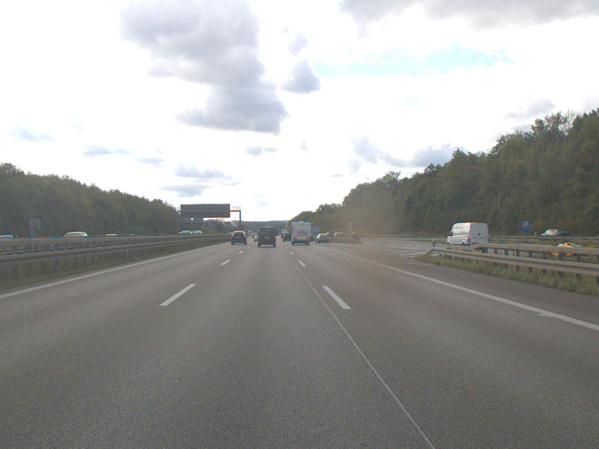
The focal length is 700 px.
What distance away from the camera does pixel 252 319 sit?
1213cm

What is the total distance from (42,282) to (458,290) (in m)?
11.9

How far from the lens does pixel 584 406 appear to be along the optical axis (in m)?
6.32

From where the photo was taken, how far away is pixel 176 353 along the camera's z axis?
881cm

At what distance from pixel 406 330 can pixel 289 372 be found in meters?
3.87

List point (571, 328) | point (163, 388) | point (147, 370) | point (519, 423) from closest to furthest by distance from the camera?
point (519, 423) < point (163, 388) < point (147, 370) < point (571, 328)

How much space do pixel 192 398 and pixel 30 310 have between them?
8.02 meters

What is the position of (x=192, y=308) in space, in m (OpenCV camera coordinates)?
(-2.14, 1.61, 14.01)

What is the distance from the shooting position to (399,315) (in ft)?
43.1

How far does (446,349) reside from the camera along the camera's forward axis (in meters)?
9.30

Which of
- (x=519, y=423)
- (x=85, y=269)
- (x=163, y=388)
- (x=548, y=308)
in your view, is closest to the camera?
(x=519, y=423)

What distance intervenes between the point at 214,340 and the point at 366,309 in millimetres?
4784

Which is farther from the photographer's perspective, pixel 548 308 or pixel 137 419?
pixel 548 308

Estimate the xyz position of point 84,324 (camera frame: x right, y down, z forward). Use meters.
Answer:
(-3.48, 1.53, 11.25)

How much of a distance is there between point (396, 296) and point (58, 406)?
1175 cm

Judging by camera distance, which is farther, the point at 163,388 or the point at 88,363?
the point at 88,363

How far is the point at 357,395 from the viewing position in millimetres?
6635

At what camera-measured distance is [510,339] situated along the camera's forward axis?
10.2m

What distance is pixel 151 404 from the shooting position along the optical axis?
622 cm

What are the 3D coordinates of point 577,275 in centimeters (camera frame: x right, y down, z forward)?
(806, 141, 2039)

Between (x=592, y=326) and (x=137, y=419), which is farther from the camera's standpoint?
(x=592, y=326)

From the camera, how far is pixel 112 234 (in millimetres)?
35891

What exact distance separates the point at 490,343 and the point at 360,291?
8.71 m
